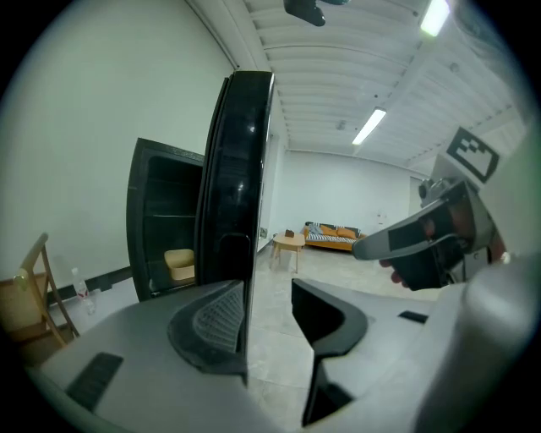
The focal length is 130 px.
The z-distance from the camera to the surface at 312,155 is 11.5 ft.
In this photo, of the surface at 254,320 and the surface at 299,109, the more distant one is the surface at 299,109.
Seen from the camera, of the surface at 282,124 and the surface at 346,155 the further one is the surface at 346,155.
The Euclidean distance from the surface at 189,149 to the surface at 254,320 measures 5.0 ft.
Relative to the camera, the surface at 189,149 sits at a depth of 2.8 ft.
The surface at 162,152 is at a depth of 0.7 ft.
